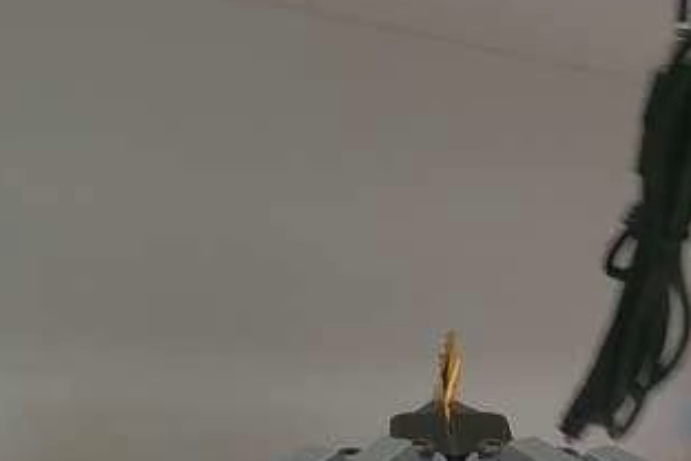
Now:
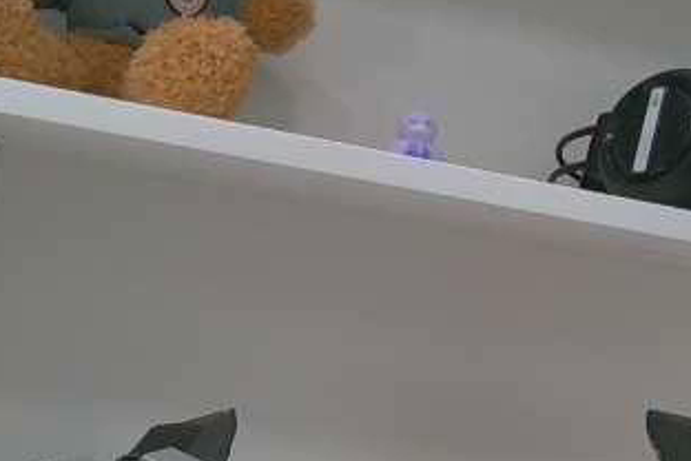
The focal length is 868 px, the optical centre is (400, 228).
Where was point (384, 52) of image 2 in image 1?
out of view
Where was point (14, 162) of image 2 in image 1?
out of view
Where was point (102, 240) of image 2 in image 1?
out of view
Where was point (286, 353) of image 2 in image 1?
out of view
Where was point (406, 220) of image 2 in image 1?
out of view
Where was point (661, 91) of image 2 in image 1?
out of view
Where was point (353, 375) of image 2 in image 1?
out of view
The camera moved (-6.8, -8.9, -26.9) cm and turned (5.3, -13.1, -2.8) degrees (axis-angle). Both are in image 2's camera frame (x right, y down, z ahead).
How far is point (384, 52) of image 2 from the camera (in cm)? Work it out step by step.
Same point in image 1: out of view, so can't triangulate
Depth by eye ≈ 72.2 cm
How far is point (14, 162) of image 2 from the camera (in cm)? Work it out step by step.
Same point in image 1: out of view, so can't triangulate
Depth by eye ≈ 67.2 cm
